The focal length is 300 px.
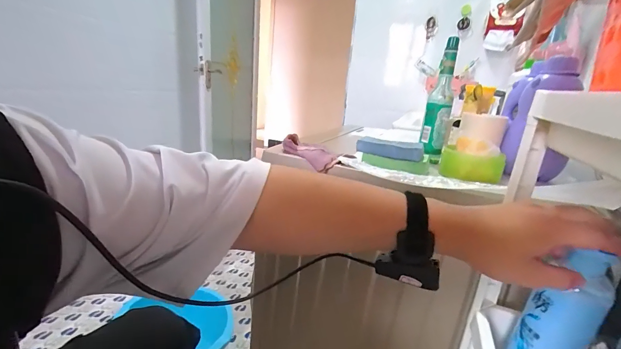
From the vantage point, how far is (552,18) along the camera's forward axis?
0.255m

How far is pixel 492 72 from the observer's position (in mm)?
1484

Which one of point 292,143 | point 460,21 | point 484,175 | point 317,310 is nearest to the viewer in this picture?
point 484,175

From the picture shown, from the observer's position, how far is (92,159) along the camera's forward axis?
0.244 metres

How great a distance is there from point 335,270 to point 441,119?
0.481 meters

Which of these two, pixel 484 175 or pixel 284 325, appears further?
pixel 284 325

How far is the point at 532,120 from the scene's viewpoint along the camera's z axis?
345 mm

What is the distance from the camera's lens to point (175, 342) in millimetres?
600

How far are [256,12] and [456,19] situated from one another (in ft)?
3.377

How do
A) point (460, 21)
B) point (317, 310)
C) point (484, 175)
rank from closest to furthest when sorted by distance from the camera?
point (484, 175) → point (317, 310) → point (460, 21)

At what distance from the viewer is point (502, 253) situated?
28.6 cm

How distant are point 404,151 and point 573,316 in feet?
0.956

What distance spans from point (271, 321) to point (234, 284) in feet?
2.107

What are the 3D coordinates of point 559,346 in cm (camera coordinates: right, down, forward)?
(27.5, 19.0, 33.1)

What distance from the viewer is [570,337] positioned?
1.072 ft

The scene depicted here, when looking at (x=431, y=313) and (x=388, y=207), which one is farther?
(x=431, y=313)

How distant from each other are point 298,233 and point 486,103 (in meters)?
0.587

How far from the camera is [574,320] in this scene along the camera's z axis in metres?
0.322

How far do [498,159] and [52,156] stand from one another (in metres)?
0.549

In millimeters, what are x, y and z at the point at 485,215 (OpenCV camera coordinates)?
(169, 40, 291)

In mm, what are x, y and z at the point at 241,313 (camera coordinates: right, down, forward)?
(-296, 599, 1291)

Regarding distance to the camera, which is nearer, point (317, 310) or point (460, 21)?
point (317, 310)

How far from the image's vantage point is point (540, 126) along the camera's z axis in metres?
0.346
